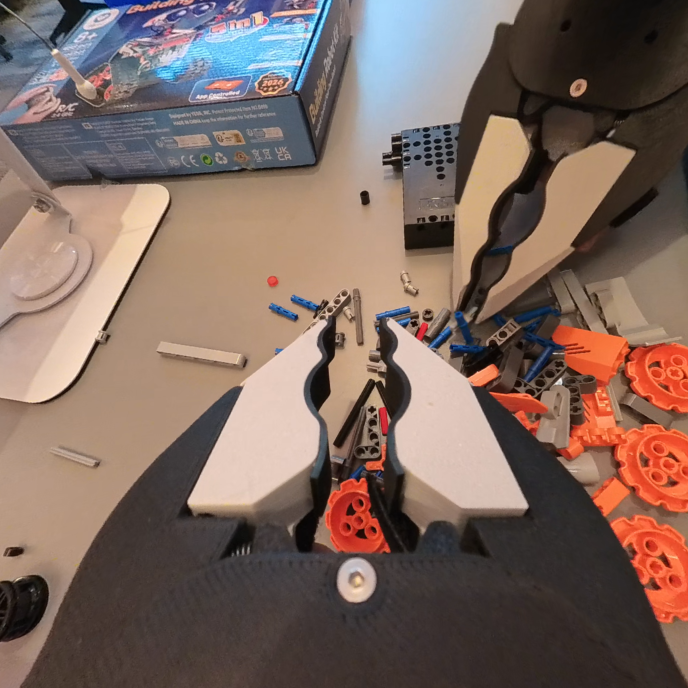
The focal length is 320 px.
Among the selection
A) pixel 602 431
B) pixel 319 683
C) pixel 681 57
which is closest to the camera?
pixel 319 683

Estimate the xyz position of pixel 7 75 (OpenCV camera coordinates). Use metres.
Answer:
(-2.400, -1.915, 2.506)

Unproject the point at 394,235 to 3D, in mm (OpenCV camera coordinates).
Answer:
(40, -85, 256)

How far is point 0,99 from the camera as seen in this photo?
2.357 m

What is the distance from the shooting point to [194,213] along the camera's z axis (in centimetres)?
31.5

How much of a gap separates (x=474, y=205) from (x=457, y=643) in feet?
0.591

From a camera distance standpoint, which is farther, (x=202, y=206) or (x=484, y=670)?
(x=202, y=206)

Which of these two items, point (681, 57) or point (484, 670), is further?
point (681, 57)

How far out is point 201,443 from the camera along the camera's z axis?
0.077 metres

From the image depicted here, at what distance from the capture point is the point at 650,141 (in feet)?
0.412

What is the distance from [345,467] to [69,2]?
2.881m

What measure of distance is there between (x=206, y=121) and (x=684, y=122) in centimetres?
31.8

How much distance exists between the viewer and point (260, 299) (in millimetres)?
255

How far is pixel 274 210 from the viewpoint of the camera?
0.296 m

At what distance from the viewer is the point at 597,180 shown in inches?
5.44

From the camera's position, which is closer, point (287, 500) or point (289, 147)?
point (287, 500)

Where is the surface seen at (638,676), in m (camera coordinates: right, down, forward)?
(0.039, 0.044, 0.039)

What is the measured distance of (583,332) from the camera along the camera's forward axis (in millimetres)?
180

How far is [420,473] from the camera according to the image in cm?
6.7

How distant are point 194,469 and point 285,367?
40mm

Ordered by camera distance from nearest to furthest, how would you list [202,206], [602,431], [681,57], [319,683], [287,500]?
[319,683], [287,500], [681,57], [602,431], [202,206]

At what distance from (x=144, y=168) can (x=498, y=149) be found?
0.343m

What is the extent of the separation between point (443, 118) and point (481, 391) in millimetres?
314
